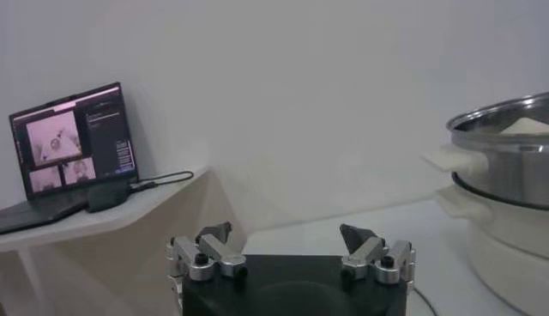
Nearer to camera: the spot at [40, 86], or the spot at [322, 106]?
the spot at [322, 106]

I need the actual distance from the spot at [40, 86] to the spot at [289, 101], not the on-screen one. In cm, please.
about 69.7 cm

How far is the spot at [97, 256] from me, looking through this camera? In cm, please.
about 85.4 cm

